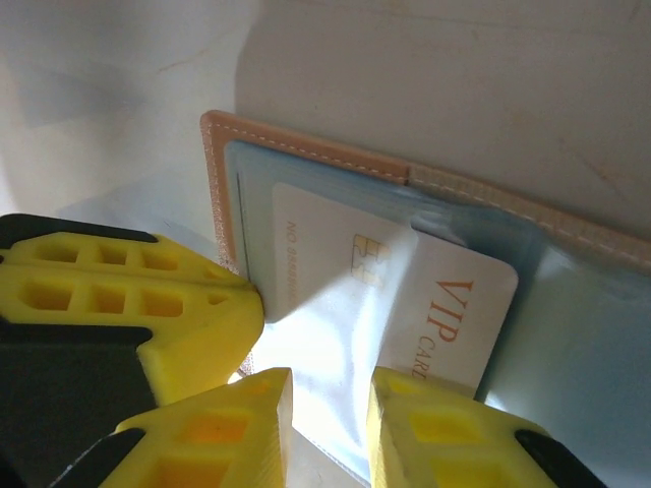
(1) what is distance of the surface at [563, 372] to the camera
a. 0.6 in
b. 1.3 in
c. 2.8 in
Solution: c
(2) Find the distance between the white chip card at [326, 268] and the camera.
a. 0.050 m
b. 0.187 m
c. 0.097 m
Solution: c
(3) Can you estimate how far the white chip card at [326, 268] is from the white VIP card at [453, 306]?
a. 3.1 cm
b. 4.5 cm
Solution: a
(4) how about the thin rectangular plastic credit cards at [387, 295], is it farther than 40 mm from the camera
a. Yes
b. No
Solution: a
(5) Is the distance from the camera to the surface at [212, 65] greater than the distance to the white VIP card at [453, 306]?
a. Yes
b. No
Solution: a
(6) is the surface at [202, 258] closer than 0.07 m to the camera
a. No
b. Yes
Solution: a
